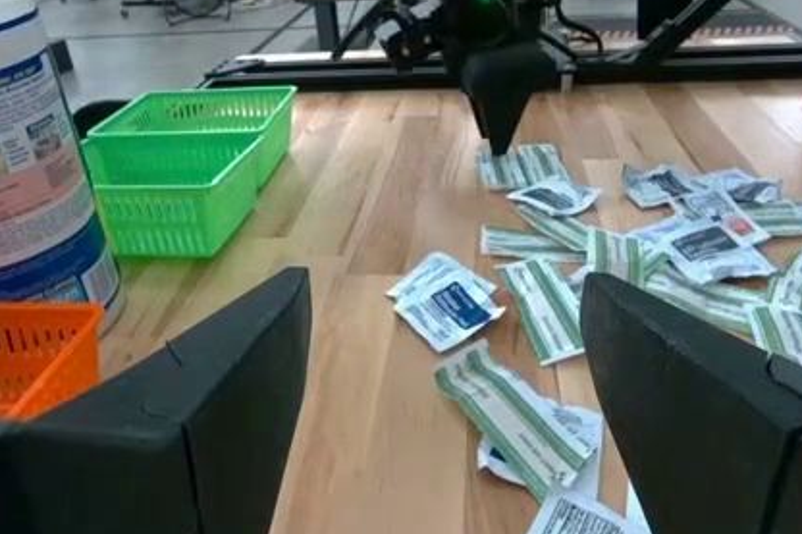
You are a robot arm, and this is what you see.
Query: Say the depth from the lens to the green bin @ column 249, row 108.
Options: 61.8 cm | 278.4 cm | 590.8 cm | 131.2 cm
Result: 61.8 cm
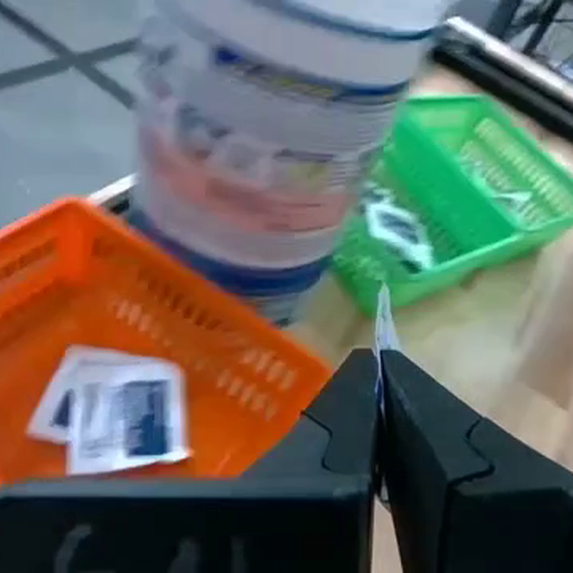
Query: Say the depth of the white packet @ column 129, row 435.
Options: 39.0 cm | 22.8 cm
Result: 22.8 cm
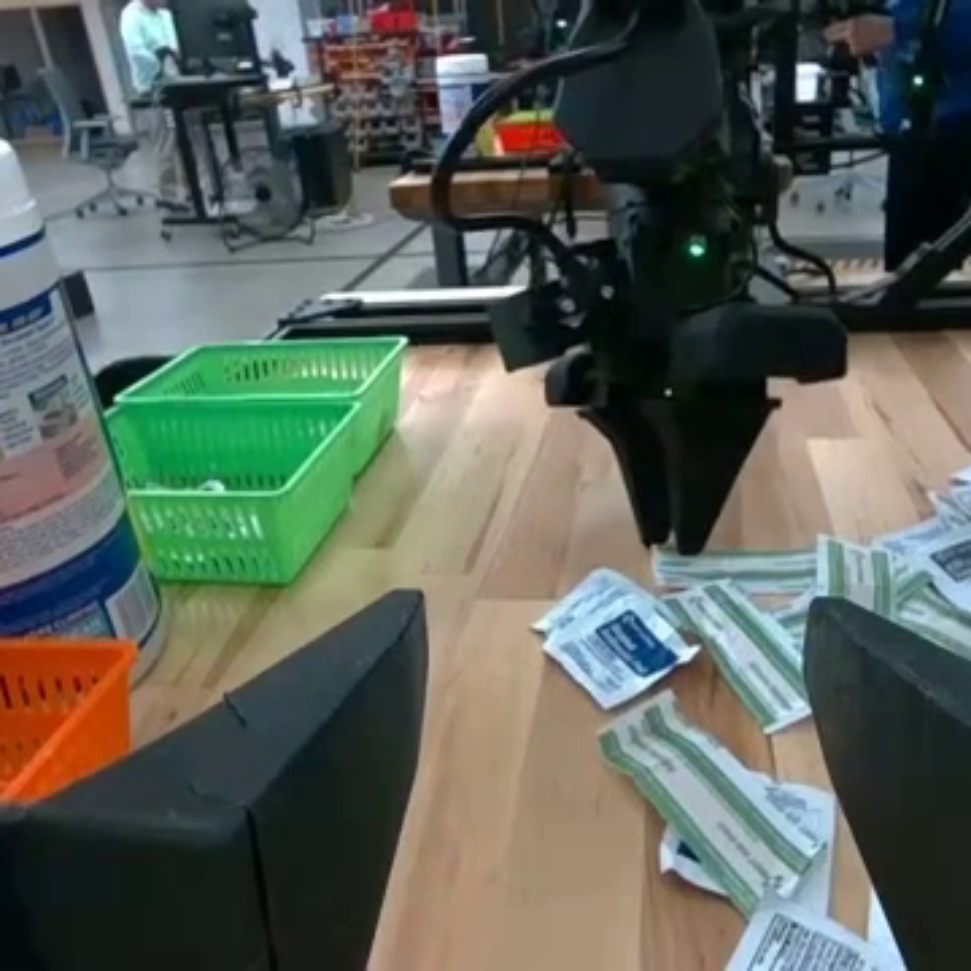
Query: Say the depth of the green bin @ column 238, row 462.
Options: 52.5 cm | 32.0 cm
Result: 52.5 cm
